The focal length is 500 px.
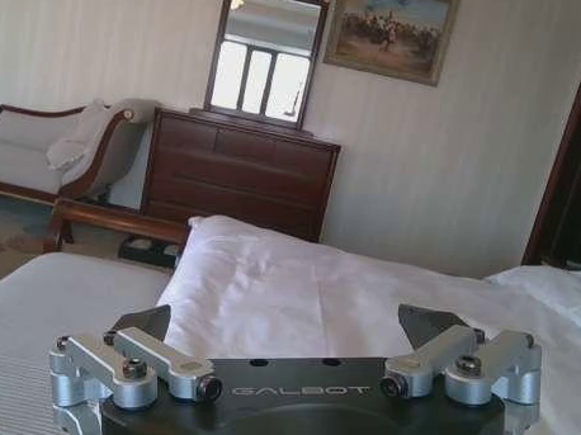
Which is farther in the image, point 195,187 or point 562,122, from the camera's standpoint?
point 562,122

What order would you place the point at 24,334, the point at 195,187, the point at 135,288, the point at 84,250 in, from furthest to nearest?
the point at 195,187, the point at 84,250, the point at 135,288, the point at 24,334

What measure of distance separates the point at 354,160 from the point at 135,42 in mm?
1738

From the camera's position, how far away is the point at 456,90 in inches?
137.64

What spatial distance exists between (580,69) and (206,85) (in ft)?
8.415

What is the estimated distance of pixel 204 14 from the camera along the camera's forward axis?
332.7 cm

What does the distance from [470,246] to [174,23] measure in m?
2.635

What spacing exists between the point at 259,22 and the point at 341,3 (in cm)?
56.9

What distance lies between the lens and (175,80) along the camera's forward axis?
341.4 centimetres

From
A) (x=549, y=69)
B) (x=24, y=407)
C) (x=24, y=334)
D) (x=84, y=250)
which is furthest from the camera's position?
(x=549, y=69)

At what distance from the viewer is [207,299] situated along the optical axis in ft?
3.473

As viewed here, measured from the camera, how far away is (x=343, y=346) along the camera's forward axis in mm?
951

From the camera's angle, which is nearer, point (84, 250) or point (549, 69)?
point (84, 250)

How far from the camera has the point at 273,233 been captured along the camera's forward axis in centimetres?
160.7

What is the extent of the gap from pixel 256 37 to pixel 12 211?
1978 mm

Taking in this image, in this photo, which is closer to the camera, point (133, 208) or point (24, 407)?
point (24, 407)

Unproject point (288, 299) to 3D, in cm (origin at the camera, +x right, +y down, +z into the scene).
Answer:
(-0.5, 18.1, 111.0)

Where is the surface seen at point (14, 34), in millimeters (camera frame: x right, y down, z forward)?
(-1917, -1271, 3306)

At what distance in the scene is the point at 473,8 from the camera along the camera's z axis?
3.381 meters

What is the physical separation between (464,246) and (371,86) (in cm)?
135.1

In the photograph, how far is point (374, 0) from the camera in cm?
334.1

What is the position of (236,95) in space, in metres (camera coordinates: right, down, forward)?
(-0.373, -0.843, 3.421)

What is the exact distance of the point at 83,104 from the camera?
3424mm
